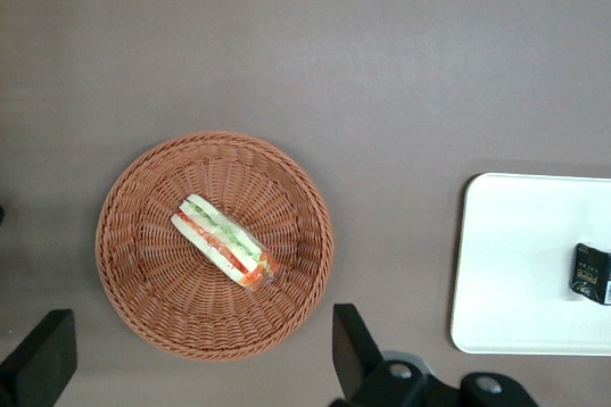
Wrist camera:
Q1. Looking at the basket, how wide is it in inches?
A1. 11.6in

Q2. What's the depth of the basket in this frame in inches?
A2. 23.1in

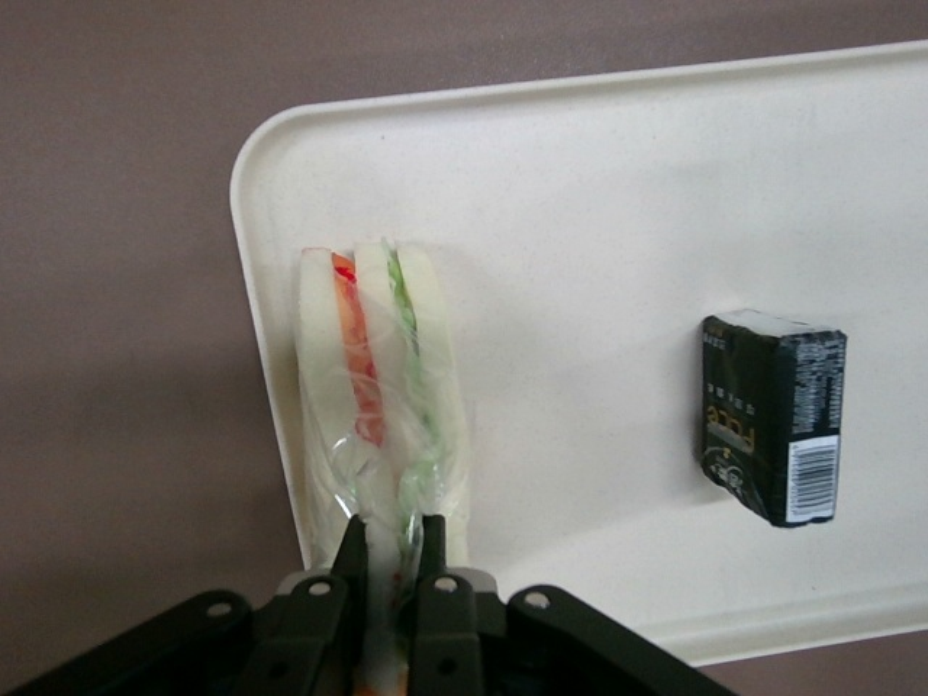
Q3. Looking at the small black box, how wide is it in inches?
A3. 2.0in

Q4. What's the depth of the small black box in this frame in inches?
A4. 8.0in

